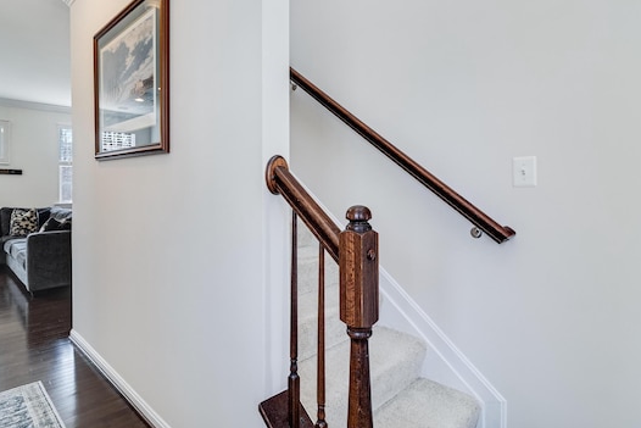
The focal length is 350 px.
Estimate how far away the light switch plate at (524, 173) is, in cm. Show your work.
Endpoints: (524, 156), (524, 186)
Real size ~ 11.6 cm
Apparent size = 186 - 156 = 30 px
Distance from the camera = focal length * real size / apparent size = 350 * 11.6 / 30 = 135.3 cm
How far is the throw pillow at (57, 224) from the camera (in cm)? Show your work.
Endpoints: (41, 227), (71, 225)
Real size ~ 35.2 cm
Apparent size = sqrt((71 - 41)**2 + (227 - 225)**2) = 30 px
Distance from the camera = focal length * real size / apparent size = 350 * 35.2 / 30 = 410.7 cm
